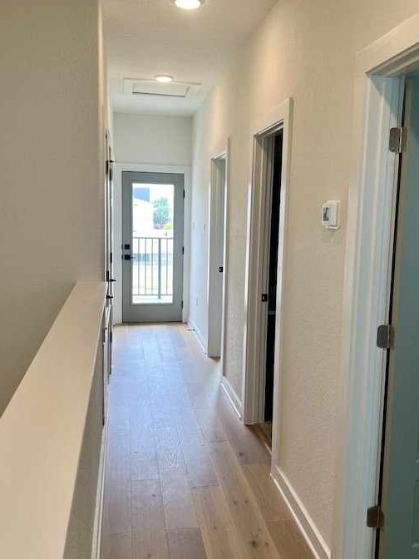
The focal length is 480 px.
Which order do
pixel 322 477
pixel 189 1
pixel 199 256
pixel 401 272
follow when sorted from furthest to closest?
pixel 199 256 > pixel 189 1 > pixel 322 477 > pixel 401 272

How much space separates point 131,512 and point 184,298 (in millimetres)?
4163

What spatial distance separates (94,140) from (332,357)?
5.88 ft

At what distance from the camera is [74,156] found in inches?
107

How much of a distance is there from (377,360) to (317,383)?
41 cm

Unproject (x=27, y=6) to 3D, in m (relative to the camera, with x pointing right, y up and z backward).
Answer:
(-0.99, 1.49, -2.55)

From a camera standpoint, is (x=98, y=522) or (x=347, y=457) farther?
(x=98, y=522)

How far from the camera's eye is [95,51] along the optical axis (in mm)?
2668

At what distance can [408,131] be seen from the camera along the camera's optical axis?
5.51 ft

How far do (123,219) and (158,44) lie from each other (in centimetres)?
297

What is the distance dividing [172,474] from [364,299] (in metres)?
1.65

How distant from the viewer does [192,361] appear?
483 cm

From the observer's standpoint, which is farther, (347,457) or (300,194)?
(300,194)

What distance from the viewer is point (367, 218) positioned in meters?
1.73

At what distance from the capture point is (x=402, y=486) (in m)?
1.88

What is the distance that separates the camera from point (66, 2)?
2587mm

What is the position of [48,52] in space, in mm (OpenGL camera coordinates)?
(-894, 1260, -2615)

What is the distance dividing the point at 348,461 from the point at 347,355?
42 cm

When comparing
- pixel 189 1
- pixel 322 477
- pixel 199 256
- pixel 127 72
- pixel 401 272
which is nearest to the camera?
pixel 401 272

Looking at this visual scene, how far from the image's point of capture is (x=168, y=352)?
5111 millimetres

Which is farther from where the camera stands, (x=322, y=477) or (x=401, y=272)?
(x=322, y=477)

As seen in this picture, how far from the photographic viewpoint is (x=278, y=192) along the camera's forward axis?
11.5 ft

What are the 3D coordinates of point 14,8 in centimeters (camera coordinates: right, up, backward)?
(-106, 147, -255)
